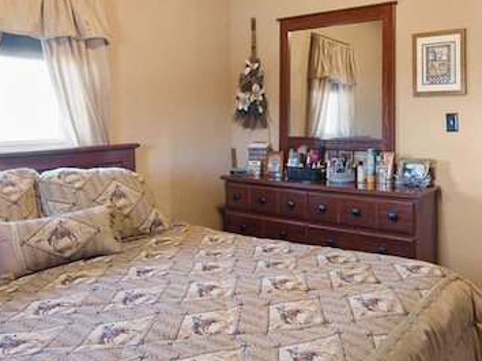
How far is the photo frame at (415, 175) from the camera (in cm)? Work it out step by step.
Edge pixels: (396, 173), (434, 173)
Real size ≈ 24.8 cm
Size in pixels = 434 − 396 = 38 px
Focal length ≈ 440 px
Distance from the camera = focal length × real size / size in pixels = 440 × 24.8 / 38 = 287.2 cm
